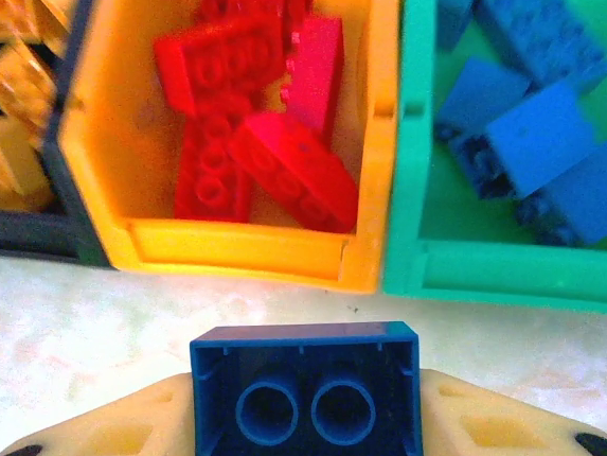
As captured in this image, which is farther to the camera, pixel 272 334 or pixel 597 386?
pixel 597 386

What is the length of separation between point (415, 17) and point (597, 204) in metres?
0.103

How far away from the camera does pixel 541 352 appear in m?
0.186

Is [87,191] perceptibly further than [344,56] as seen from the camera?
No

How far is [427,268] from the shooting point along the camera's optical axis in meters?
0.161

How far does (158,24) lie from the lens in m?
0.192

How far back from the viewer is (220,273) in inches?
7.11

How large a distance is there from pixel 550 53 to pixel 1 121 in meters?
0.269

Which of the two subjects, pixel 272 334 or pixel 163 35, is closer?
pixel 272 334

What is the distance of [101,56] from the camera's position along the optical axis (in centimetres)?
15.9

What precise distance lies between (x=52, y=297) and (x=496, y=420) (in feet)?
0.757

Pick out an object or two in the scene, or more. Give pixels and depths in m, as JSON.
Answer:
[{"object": "green bin", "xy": [507, 269], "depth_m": 0.157}, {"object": "bare marbled table", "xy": [85, 317], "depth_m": 0.219}, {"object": "blue brick", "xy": [306, 397], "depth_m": 0.093}, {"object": "orange bin", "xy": [244, 248], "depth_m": 0.173}]

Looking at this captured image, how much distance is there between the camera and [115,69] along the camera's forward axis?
0.164 metres

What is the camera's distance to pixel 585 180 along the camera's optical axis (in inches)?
6.56

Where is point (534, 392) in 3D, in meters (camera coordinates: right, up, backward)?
(0.103, -0.073, -0.182)

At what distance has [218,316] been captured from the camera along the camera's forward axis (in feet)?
0.686

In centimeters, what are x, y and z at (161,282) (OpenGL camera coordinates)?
(-7.5, -2.9, -21.7)

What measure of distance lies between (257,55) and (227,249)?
0.104m
